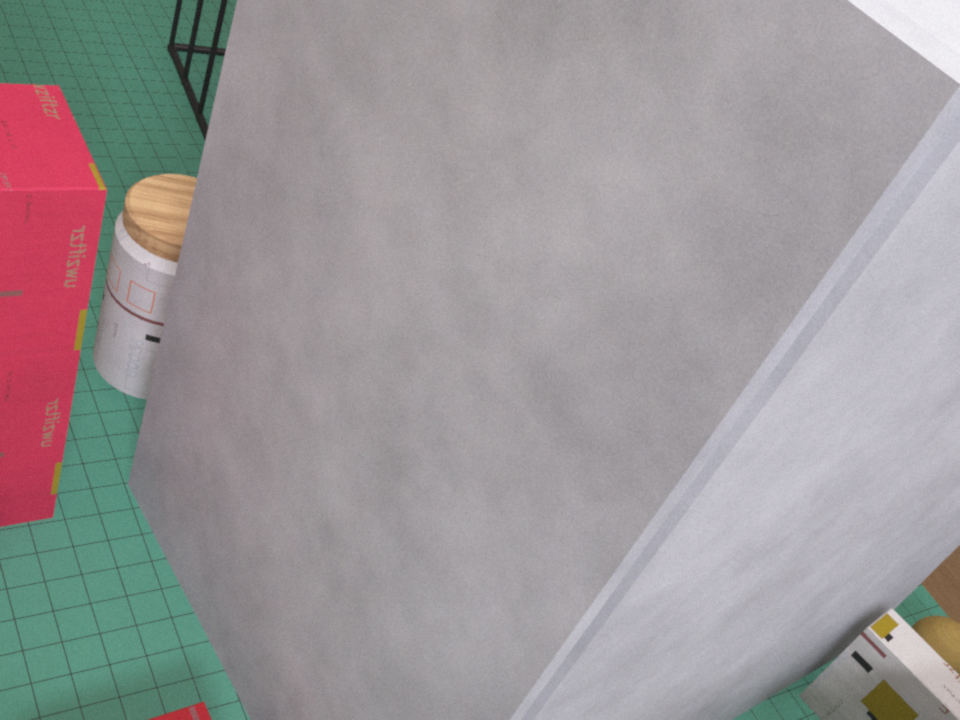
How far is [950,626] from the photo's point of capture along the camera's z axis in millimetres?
679

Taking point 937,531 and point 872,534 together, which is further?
point 937,531

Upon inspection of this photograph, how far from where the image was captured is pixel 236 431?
0.48 metres

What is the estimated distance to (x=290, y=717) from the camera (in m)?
0.48

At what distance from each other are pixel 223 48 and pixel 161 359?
500 millimetres

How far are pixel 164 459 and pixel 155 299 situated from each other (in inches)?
3.57

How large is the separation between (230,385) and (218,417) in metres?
0.02

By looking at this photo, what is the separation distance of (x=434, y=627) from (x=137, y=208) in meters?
0.30

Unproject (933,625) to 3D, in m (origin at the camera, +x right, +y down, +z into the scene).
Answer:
(0.282, 0.165, 0.682)

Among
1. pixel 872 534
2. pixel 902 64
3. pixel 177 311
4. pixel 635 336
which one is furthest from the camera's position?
pixel 177 311

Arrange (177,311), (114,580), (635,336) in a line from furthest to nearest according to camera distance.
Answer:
(114,580) > (177,311) > (635,336)

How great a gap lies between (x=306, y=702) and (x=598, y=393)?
0.24 m

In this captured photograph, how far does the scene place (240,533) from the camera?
0.49 metres

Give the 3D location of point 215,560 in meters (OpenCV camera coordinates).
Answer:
(-0.125, 0.094, 0.517)

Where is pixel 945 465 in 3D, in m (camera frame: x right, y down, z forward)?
(0.188, 0.043, 0.444)

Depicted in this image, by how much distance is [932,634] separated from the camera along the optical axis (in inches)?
26.69

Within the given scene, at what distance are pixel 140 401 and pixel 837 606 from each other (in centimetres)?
39.7

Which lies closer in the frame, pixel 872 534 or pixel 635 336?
pixel 635 336

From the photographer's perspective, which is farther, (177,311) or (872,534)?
(177,311)

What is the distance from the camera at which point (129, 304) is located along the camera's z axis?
0.59 meters

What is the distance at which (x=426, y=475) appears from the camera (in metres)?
0.37

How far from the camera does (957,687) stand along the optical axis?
1.940 feet

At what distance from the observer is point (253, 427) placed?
46.3 centimetres
